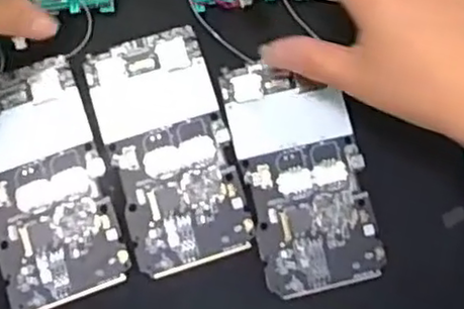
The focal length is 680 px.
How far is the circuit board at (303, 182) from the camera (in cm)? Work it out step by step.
Edges: (258, 63), (315, 294)
Physical span: about 13.3 cm
Span in the image = sqrt((315 - 258)^2 + (294 - 63)^2) = 238 px
Depth = focal length * physical span / span in the image = 680 * 13.3 / 238 = 38.0 cm
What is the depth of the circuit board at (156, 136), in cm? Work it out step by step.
Edges: (137, 37), (203, 264)
Physical span: about 13.2 cm
Span in the image = sqrt((203 - 137)^2 + (264 - 37)^2) = 236 px
Depth = focal length * physical span / span in the image = 680 * 13.2 / 236 = 38.0 cm
